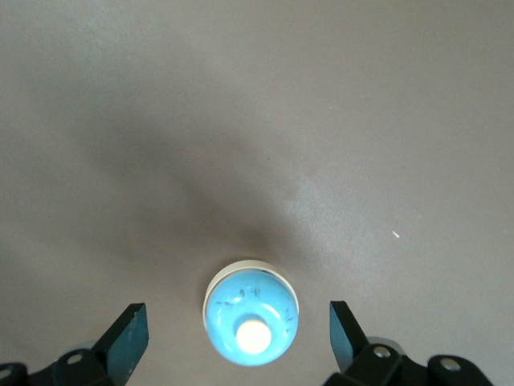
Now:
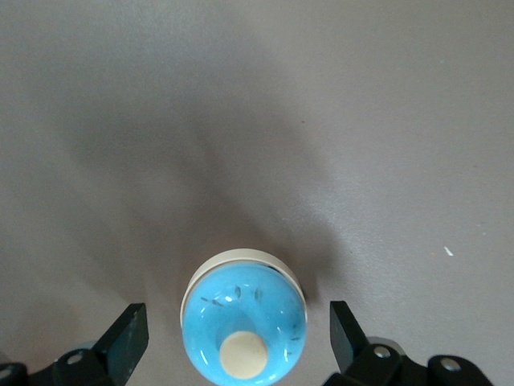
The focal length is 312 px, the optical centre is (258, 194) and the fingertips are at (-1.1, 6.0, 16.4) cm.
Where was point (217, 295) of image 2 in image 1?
[228, 298]
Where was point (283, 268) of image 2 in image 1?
[273, 269]
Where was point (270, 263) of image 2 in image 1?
[263, 268]
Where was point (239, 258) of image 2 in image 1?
[240, 268]
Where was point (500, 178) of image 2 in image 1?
[423, 172]
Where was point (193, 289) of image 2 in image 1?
[210, 295]
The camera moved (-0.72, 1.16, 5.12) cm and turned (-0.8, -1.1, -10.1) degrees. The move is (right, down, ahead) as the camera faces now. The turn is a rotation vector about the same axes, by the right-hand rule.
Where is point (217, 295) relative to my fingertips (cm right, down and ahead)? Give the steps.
Match in image 1: (228, 298)
Lens distortion: small
With the camera's turn undone = (228, 298) rotated by (0.8, 1.1, 10.1) degrees = (217, 287)
Shift in y = 287 - 295 = -8 px, too small to triangulate
Estimated depth ≈ 13.4 cm
Right of the camera = (x - centre x) · depth / focal length = (217 - 258) · 13.4 / 312 = -1.8 cm
Down from the camera = (y - centre y) · depth / focal length = (295 - 194) · 13.4 / 312 = 4.3 cm
From the fingertips = (right, down, depth) - fingertips = (-1.8, 4.3, 13.4) - (-1.1, 6.0, 16.4) = (-0.7, -1.7, -3.0) cm
If I closed now, would that point be between the fingertips? no
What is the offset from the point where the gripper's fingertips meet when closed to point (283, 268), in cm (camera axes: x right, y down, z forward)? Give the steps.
Match in image 1: (273, 269)
Lens distortion: small, but the shift is too small to rely on once the turn is undone
Estimated depth ≈ 15.6 cm
Right of the camera = (x - centre x) · depth / focal length = (283 - 258) · 15.6 / 312 = 1.2 cm
Down from the camera = (y - centre y) · depth / focal length = (268 - 194) · 15.6 / 312 = 3.7 cm
From the fingertips = (right, down, depth) - fingertips = (1.2, 3.7, 15.6) - (-1.1, 6.0, 16.4) = (2.3, -2.3, -0.8) cm
If I closed now, would that point be between the fingertips? no
